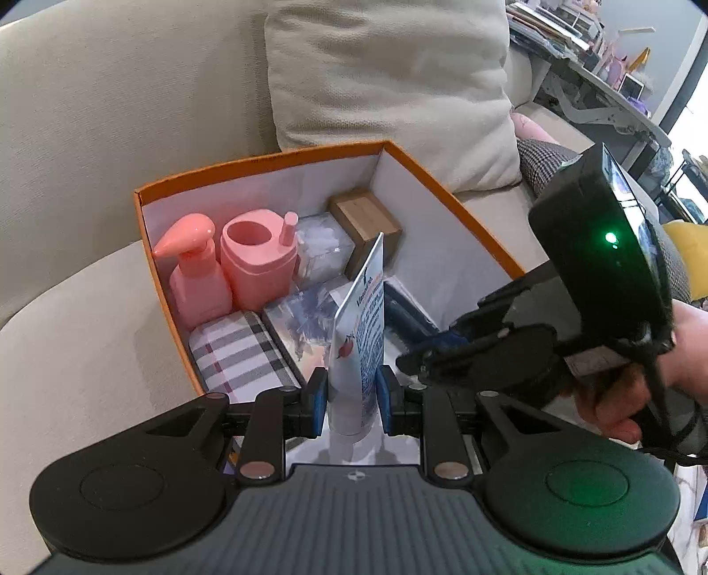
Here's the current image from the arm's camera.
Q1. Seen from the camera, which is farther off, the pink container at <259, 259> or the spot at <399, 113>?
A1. The spot at <399, 113>

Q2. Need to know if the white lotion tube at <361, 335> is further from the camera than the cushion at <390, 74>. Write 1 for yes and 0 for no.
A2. 0

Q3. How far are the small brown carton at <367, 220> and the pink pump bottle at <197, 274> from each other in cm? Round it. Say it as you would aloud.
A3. Fifteen centimetres

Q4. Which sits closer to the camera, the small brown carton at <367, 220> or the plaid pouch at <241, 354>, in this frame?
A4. The plaid pouch

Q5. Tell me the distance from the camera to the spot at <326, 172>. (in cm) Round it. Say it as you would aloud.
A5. Twenty-seven centimetres

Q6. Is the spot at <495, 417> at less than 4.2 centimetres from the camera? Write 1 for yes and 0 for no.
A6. 0

